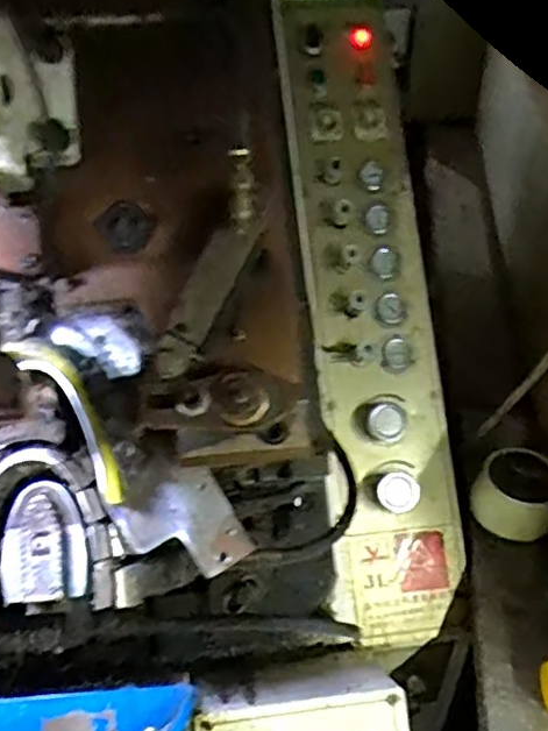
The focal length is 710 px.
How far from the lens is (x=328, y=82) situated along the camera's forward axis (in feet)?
3.570

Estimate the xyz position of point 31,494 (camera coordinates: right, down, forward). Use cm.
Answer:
(-21.0, 11.2, 61.3)

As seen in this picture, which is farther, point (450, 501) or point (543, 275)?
point (543, 275)

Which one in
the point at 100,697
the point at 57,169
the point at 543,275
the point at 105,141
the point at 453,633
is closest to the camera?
the point at 57,169

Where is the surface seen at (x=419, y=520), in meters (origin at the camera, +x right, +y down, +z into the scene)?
(0.209, 0.223, 1.014)

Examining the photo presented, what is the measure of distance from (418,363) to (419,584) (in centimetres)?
31.9

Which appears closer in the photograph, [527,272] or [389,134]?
[389,134]

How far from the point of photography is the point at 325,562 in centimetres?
95.7

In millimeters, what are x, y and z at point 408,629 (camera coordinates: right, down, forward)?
(188, 366, 977)

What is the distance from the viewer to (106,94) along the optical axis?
595 mm

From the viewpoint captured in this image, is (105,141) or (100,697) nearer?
(105,141)

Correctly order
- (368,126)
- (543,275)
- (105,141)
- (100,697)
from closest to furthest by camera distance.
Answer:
(105,141) < (100,697) < (368,126) < (543,275)

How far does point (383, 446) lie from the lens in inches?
40.18

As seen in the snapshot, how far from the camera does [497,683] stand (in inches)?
33.73

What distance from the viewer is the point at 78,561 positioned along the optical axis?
607mm

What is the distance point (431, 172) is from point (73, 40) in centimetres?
160.5

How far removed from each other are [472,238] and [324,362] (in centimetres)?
105.6

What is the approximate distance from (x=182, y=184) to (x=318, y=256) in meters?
0.474

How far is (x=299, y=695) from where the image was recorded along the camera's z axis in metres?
0.754

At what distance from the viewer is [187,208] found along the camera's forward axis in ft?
1.910

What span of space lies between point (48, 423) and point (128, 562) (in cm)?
13.8

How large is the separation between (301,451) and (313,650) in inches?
19.37

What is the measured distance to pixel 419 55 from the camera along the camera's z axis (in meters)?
2.466
